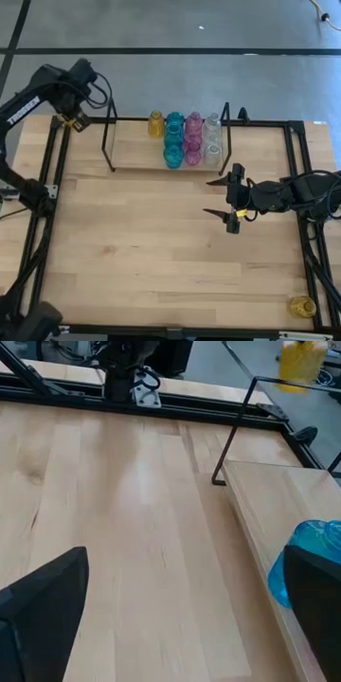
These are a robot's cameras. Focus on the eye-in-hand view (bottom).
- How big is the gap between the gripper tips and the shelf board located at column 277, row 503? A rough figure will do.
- about 38 centimeters
